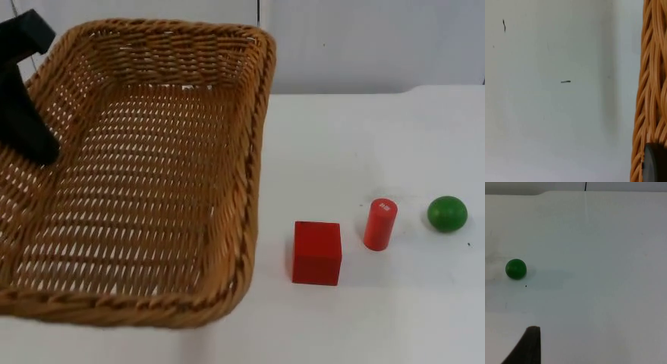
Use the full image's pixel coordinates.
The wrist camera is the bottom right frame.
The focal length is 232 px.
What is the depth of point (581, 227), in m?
0.617
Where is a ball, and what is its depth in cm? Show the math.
Pixel: (515, 268)
Edge pixels: (505, 269), (526, 269)
Size in pixels = 526 - 505 = 21 px
Physical size ≈ 4.4 cm
Distance from the camera = focal length × physical size / size in pixels = 232 × 4.4 / 21 = 48.6 cm
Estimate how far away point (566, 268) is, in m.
0.521
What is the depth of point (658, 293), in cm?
47.6
